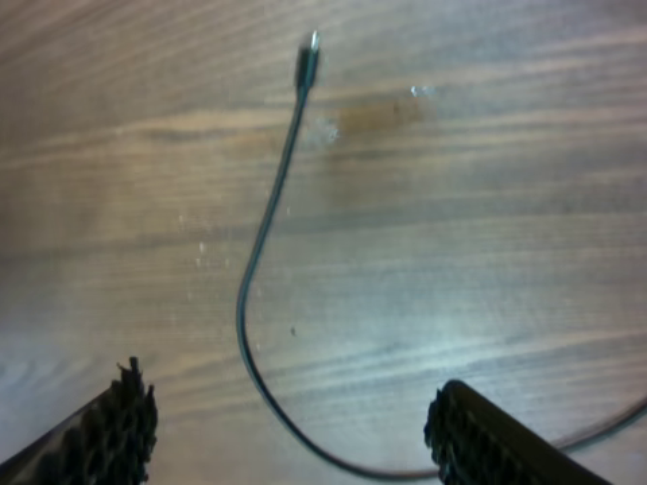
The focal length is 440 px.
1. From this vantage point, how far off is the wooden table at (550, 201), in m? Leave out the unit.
0.243
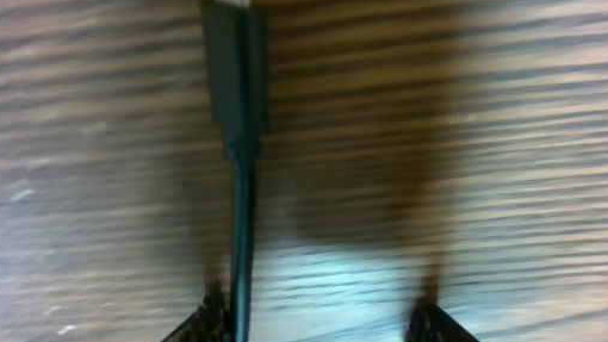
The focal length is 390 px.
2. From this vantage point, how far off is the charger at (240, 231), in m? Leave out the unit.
0.086
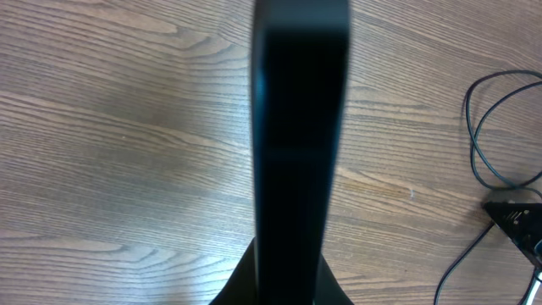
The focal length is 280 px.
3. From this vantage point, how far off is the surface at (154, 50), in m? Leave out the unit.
0.326
